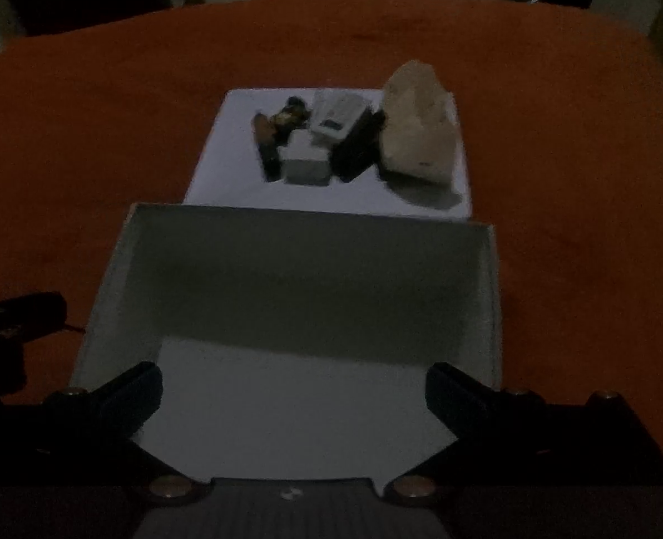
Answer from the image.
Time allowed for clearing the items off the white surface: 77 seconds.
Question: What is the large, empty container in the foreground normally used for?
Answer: It is used for storing or carrying things.

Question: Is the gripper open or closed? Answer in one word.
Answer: Open

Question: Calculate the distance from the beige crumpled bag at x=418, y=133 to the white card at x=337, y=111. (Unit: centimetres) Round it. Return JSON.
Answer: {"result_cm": 11}

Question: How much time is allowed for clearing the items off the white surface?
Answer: 77 seconds

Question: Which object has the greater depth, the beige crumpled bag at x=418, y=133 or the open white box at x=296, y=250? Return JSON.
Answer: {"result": "beige crumpled bag"}

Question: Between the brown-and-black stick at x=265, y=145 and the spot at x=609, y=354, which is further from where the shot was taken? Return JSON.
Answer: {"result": "brown-and-black stick at x=265, y=145"}

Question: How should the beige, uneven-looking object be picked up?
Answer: Gently, without squeezing hard

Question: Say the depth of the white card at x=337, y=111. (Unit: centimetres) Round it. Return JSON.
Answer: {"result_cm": 51}

